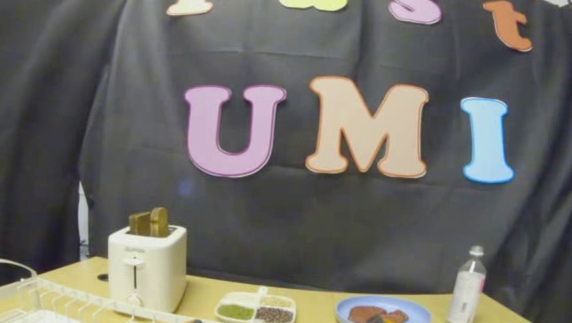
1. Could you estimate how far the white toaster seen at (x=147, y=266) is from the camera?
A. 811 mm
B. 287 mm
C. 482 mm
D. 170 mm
C
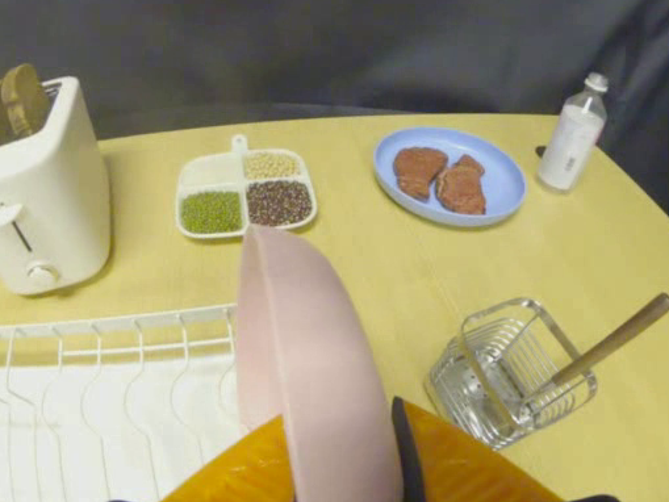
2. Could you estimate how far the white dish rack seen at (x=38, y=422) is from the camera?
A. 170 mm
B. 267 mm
B
